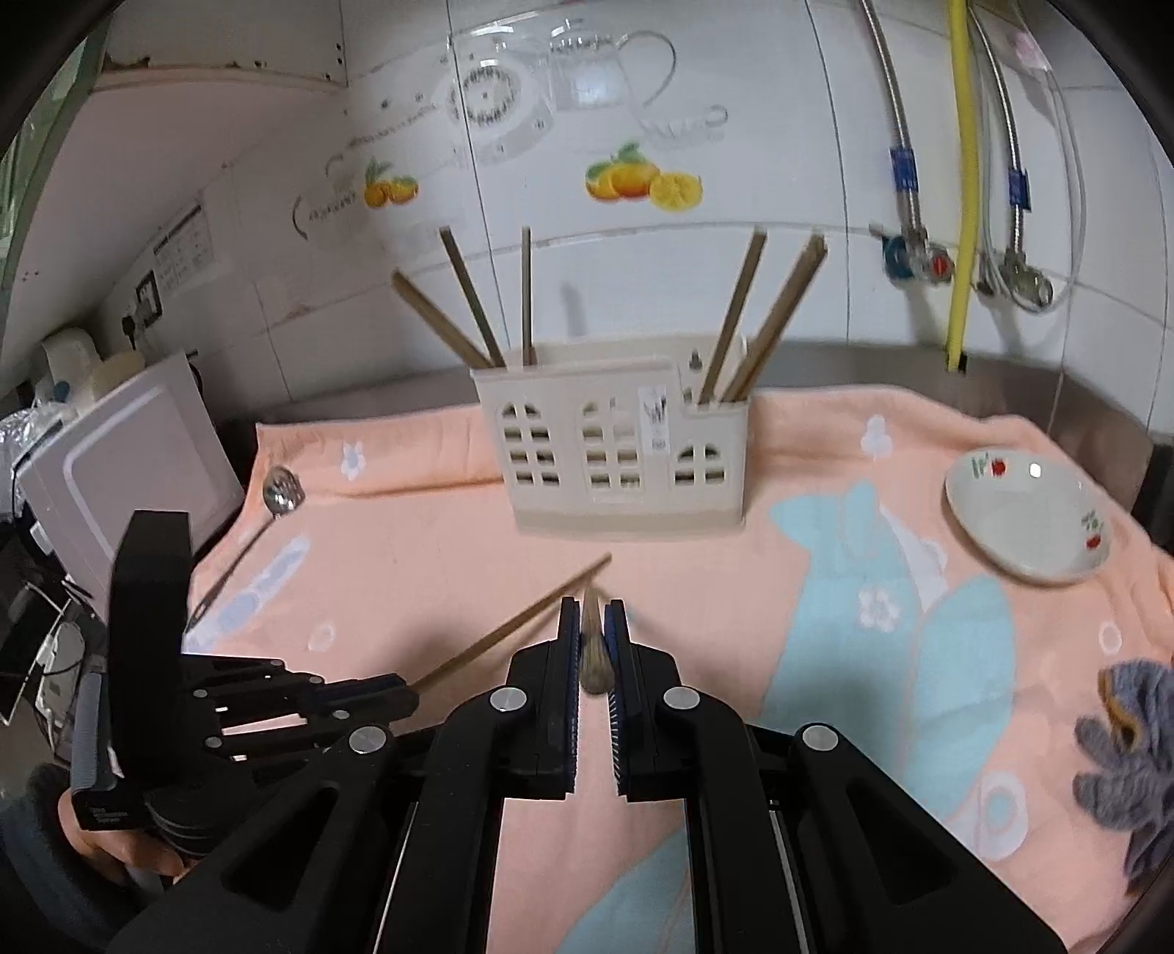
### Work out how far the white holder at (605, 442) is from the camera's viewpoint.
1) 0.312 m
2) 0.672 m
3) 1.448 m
1

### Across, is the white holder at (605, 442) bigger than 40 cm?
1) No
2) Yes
1

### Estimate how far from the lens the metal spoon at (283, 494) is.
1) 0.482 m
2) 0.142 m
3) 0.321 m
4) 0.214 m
1

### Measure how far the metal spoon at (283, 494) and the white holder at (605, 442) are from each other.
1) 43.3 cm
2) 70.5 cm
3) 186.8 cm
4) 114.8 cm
1

